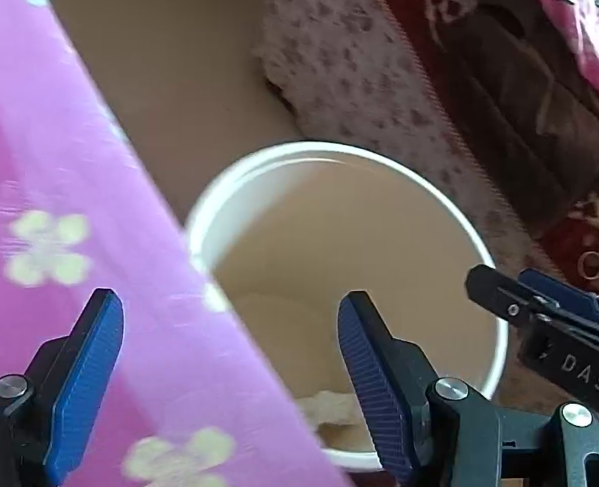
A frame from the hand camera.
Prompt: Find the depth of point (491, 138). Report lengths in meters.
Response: ~0.516 m.

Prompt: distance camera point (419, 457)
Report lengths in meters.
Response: ~0.071 m.

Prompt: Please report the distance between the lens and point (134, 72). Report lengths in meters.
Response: ~0.891 m.

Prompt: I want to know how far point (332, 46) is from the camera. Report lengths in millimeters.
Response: ~749 mm.

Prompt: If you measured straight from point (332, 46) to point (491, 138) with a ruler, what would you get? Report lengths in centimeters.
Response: ~36.6 cm.

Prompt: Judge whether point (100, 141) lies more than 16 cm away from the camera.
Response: Yes.

